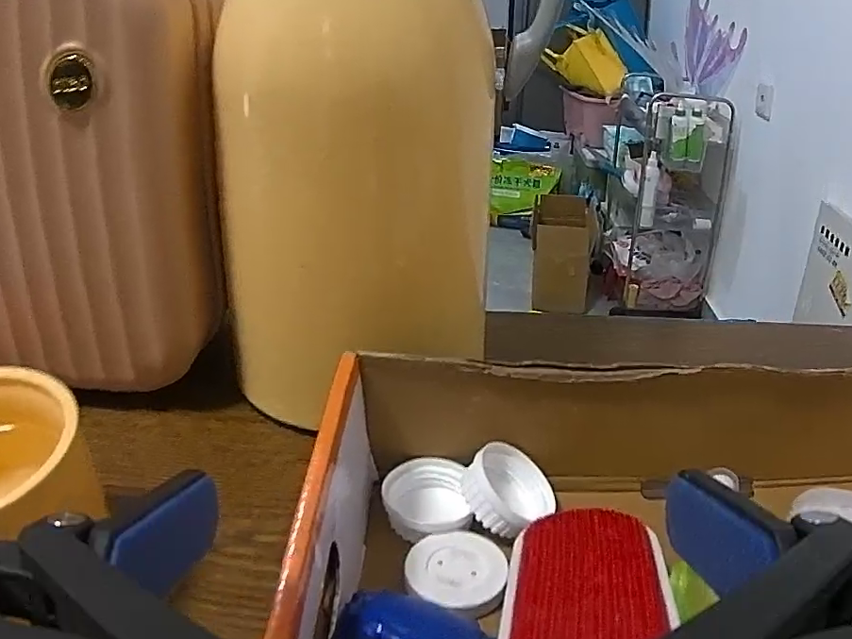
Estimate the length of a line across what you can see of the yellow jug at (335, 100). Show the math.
True span ~ 13.5 cm
Edges: (213, 87), (497, 118)
Span in pixels = sqrt((497 - 213)**2 + (118 - 87)**2) = 286 px
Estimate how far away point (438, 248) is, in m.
0.334
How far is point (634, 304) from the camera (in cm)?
207.1
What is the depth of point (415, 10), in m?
0.284
